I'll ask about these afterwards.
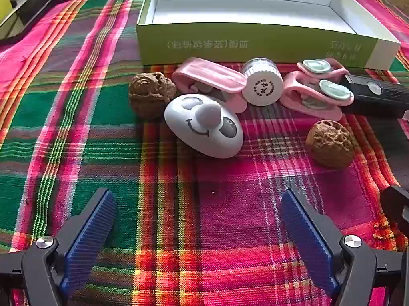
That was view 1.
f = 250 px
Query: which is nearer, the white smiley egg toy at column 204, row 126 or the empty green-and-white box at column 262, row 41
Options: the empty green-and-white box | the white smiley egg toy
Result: the white smiley egg toy
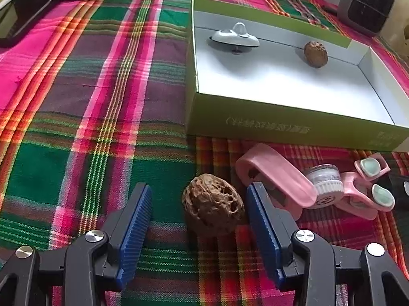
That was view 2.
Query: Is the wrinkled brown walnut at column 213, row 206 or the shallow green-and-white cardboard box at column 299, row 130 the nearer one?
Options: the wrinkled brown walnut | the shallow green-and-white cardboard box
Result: the wrinkled brown walnut
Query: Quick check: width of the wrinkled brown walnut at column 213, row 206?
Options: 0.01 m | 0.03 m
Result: 0.03 m
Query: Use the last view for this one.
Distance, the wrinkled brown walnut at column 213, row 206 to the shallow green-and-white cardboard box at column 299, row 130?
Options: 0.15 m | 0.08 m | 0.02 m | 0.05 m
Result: 0.08 m
